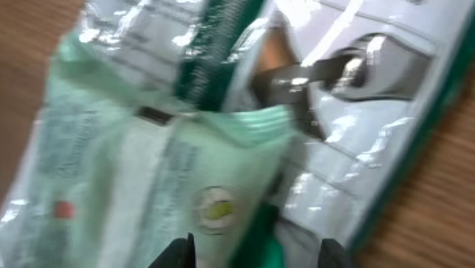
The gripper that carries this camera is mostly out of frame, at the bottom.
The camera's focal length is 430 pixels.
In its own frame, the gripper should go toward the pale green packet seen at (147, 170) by 29 mm left and 7 mm up.
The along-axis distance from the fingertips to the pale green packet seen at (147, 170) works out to 25 mm.
